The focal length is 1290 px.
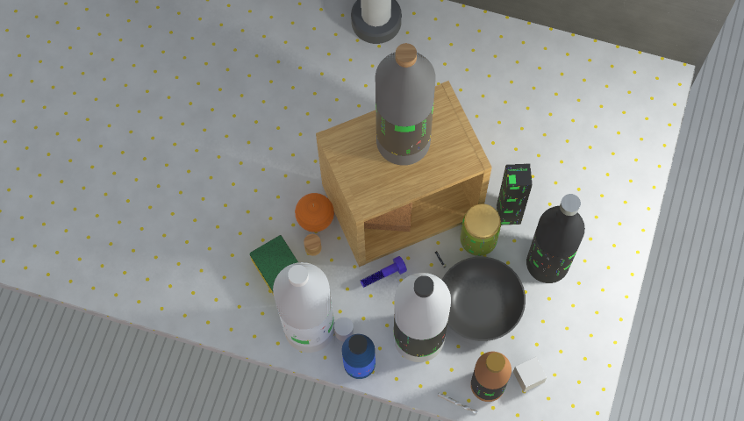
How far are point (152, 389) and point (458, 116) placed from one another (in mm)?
1093

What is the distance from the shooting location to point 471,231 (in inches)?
86.03

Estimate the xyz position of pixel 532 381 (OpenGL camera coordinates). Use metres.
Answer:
(0.269, -0.285, -2.159)

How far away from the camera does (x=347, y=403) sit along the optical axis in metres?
2.814

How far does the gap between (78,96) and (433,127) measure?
2.317ft

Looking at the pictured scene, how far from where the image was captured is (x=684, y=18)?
89.05 inches

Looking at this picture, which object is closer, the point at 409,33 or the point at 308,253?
the point at 308,253

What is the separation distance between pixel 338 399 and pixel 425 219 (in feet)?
2.237

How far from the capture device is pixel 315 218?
2242 millimetres

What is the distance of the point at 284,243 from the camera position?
7.381ft

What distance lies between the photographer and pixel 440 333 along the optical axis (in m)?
2.082

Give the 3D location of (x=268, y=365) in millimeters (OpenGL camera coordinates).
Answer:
(-178, -265, -2218)

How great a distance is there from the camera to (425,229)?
2281mm

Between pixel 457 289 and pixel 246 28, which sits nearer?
pixel 457 289

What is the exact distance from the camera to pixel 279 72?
240.3cm

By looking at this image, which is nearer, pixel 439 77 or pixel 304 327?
pixel 304 327

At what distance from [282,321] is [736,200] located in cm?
132.7

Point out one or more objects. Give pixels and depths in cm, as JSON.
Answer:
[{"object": "cylinder", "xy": [343, 328], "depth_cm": 219.2}, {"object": "bowl", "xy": [483, 298], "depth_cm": 224.5}]
